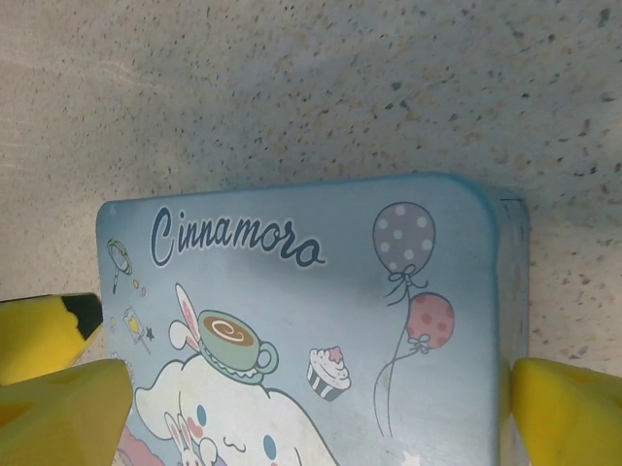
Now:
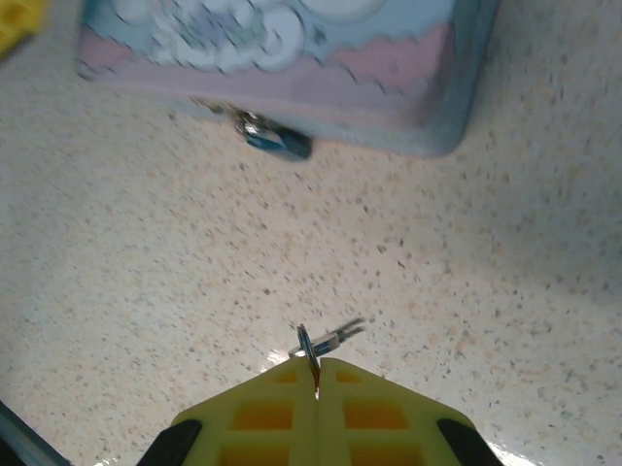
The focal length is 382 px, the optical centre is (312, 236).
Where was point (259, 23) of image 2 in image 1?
out of view
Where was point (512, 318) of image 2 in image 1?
out of view
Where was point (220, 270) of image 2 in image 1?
out of view
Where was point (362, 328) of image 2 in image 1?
out of view
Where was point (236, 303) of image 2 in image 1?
out of view
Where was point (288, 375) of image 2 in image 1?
on the gripper
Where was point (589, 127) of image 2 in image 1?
out of view
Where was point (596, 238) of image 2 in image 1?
out of view
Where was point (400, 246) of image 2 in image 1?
out of view
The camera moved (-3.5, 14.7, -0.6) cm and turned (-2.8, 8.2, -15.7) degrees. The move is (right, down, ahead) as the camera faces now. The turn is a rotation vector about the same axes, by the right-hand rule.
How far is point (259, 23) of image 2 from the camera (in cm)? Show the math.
Match in image 1: out of view, so can't triangulate
Depth by eye ≈ 12.9 cm
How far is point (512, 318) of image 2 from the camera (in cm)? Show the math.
Match in image 1: out of view, so can't triangulate
Depth by eye ≈ 15.6 cm
